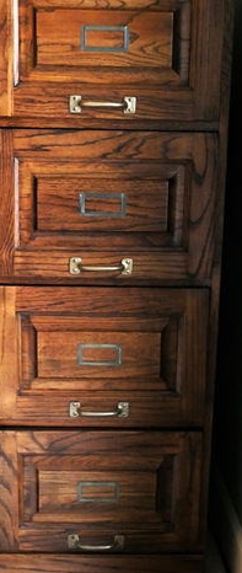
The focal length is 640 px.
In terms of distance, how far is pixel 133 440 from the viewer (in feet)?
4.23

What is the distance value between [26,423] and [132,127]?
1.98 feet

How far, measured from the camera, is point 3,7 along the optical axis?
1072 mm

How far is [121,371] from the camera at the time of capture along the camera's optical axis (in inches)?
49.4

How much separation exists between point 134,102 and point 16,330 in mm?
474

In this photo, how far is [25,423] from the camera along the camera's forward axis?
1.28 m

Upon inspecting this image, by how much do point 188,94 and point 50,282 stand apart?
0.42 metres

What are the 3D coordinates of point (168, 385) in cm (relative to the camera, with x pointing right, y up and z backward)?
(9, -19, -127)

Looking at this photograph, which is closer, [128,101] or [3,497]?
[128,101]

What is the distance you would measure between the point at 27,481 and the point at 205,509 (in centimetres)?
37

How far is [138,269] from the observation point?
3.94 feet

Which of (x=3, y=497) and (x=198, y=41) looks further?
(x=3, y=497)

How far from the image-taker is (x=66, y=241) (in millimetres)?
1183

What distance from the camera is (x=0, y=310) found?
1.21 meters

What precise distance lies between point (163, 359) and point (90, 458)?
0.25 meters

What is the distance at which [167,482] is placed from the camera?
4.36ft

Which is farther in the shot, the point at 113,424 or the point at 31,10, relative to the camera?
the point at 113,424

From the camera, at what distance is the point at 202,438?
129 cm

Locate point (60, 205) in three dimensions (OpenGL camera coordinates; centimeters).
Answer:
(-11, 15, -117)

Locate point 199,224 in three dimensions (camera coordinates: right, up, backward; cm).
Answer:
(14, 11, -118)

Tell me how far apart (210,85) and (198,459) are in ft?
2.37
